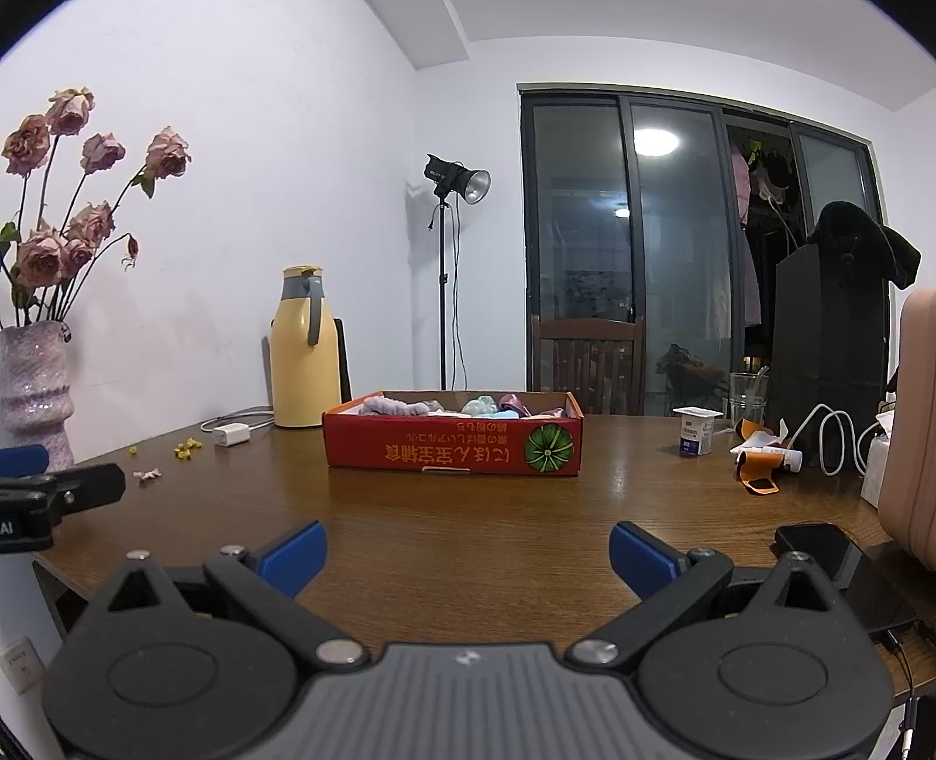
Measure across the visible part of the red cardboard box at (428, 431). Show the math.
True size: about 32.2 cm
Endpoints: (323, 430), (582, 434)
Apparent size = sqrt((582 - 323)^2 + (434 - 430)^2) = 259 px
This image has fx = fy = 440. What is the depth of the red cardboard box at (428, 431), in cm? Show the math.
Depth = focal length * true size / apparent size = 440 * 32.2 / 259 = 54.7 cm
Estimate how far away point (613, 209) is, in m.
2.052
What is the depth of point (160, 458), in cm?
57.8
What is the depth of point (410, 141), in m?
2.011
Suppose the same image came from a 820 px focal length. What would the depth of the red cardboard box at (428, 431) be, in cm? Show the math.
Depth = focal length * true size / apparent size = 820 * 32.2 / 259 = 101.9 cm
